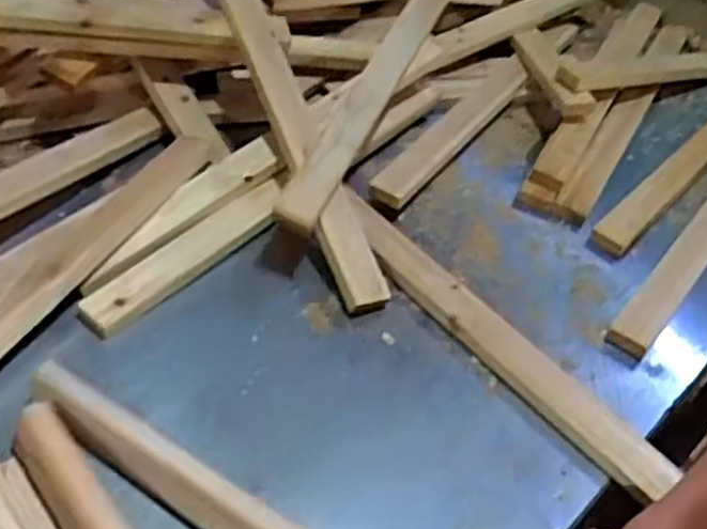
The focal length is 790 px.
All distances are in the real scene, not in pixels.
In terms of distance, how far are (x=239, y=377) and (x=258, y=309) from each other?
0.083m

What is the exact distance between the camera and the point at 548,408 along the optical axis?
0.704m

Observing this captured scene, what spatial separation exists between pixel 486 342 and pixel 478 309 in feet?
0.128

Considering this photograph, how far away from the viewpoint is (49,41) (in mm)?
849

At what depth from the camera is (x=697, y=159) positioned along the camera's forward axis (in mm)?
991

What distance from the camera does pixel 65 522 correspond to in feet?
1.883

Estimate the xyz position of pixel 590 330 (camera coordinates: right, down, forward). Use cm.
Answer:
(23.6, 6.6, 77.8)

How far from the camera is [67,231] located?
2.507ft

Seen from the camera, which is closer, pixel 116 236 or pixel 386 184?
pixel 116 236

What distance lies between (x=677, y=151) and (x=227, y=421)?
2.258ft

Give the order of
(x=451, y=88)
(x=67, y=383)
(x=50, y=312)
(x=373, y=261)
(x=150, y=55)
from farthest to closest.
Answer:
(x=451, y=88) > (x=150, y=55) > (x=373, y=261) > (x=50, y=312) > (x=67, y=383)

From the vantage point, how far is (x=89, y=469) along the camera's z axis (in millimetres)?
599

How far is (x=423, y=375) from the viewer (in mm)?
722

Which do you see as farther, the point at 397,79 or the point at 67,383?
the point at 397,79

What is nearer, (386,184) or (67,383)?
(67,383)

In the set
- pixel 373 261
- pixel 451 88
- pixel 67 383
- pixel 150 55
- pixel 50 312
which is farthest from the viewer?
pixel 451 88

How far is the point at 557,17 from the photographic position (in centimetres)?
118.6

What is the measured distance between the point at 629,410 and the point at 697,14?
726 mm

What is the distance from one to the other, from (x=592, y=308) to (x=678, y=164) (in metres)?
0.301

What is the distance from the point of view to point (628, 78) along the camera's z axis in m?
1.041

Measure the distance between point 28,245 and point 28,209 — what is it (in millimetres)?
50

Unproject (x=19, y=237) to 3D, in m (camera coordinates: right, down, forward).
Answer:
(-0.329, -0.027, 0.786)

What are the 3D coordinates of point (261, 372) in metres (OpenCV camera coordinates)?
(-0.081, 0.095, 0.700)
